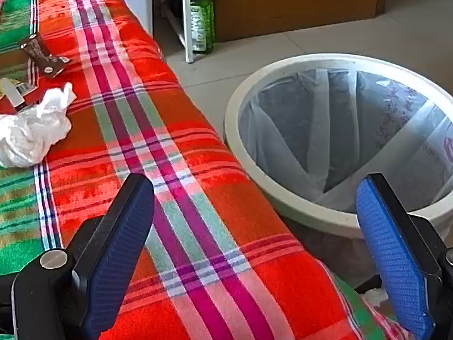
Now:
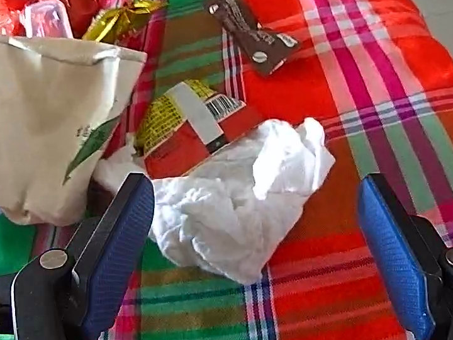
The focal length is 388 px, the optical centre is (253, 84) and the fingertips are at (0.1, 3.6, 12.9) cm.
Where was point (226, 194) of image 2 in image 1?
[23, 118]
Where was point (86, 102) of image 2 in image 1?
out of view
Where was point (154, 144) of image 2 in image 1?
out of view
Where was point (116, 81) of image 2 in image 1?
out of view
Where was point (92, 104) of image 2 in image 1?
out of view
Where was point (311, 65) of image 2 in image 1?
[78, 74]
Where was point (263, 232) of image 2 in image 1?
[42, 137]
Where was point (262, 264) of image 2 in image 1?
[42, 155]
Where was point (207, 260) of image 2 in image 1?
[12, 150]
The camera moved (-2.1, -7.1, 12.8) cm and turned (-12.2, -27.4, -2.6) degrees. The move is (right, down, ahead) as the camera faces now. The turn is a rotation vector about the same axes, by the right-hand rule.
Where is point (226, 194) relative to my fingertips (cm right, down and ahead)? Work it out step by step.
Same point in image 1: (23, 118)
Lens distortion: noticeable, but triangulation still works here
With the camera's turn undone = (23, 118) rotated by (12.2, 27.4, 2.6) degrees = (231, 29)
Shift in y = 29 - 194 = -165 px
Pixels from centre = 29 - 84 = -55 px
Depth = (focal length × move down - pixels from centre × move ahead) / shift = (388 × (-7.1) - (-55) × 12.8) / (-165) = (-2754.8 - (-704)) / (-165) = -2050.8 / (-165) = 12.4 cm
Right of the camera = (x - centre x) × depth / focal length = (226 - 253) × 12.4 / 388 = -0.9 cm
Down from the camera = (y - centre y) × depth / focal length = (194 - 84) × 12.4 / 388 = 3.5 cm
Offset = (right, down, depth) - fingertips = (-0.9, 3.5, 12.4) - (0.1, 3.6, 12.9) = (-1.0, -0.1, -0.5) cm
Between the fingers? yes
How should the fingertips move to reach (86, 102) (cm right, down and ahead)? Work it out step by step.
Same point in image 1: out of view, so can't triangulate
Depth by eye ≈ 16.2 cm
Right of the camera ≈ -7.4 cm
Down from the camera ≈ 0.8 cm
Offset = (right, down, depth) - fingertips = (-7.4, 0.8, 16.2) - (0.1, 3.6, 12.9) = (-7.5, -2.8, 3.3) cm
Between the fingers? no
